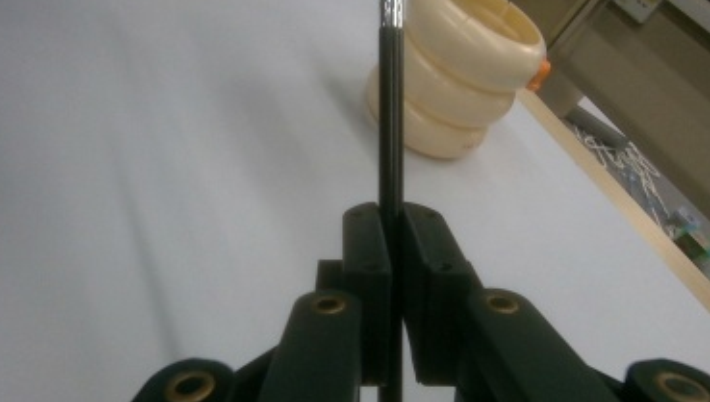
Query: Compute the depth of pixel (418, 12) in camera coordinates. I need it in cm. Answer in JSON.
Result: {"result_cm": 26.4}
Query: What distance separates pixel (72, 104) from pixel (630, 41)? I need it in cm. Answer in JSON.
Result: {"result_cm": 151.4}
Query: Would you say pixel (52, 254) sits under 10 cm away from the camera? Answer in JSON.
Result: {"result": false}
